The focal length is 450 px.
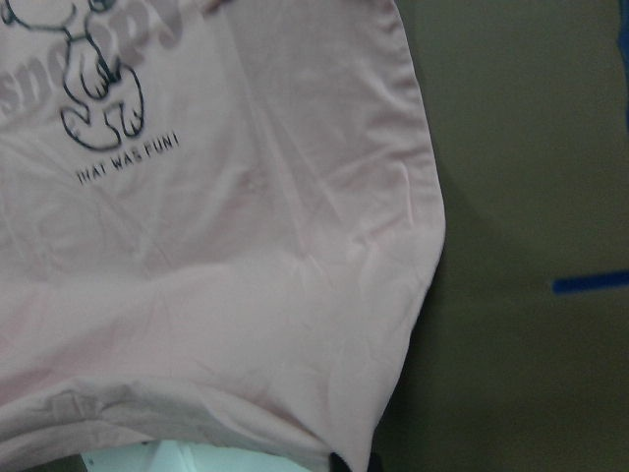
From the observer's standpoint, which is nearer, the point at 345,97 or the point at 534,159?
the point at 534,159

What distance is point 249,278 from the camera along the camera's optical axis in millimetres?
362

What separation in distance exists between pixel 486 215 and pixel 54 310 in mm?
388

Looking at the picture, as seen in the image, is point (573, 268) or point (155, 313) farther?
point (155, 313)

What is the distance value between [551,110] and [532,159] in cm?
3.1

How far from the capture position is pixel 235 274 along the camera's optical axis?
368mm

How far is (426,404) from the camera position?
35.3 centimetres

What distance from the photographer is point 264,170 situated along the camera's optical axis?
34.1cm

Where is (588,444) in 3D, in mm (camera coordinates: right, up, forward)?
(195, -151, 324)

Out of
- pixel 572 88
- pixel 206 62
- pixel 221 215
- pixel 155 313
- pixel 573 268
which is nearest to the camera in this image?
pixel 572 88

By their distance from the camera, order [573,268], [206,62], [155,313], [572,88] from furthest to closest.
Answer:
1. [155,313]
2. [206,62]
3. [573,268]
4. [572,88]

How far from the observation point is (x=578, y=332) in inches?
12.03

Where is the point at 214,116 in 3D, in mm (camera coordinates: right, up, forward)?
(-76, 88, 341)

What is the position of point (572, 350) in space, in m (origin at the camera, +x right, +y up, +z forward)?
(0.175, -0.079, 0.309)

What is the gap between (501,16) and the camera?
0.271 metres

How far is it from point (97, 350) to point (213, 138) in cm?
21.2

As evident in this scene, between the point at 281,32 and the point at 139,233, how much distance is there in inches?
7.98

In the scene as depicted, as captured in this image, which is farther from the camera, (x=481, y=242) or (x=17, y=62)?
(x=17, y=62)

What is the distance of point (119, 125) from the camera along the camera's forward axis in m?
0.365

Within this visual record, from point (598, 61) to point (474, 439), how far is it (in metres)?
0.275

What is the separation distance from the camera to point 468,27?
10.93 inches

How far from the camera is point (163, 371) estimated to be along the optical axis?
34.8 cm

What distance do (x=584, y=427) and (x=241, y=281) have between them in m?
0.273
